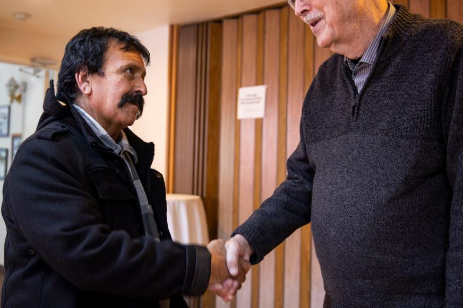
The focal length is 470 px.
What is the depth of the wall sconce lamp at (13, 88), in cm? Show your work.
Endpoints: (12, 76), (17, 102)
True span ≈ 34.5 cm
Span in the image = √((17 - 12)² + (102 - 76)²) = 26 px
Depth = focal length × true span / span in the image = 470 × 34.5 / 26 = 623.7 cm
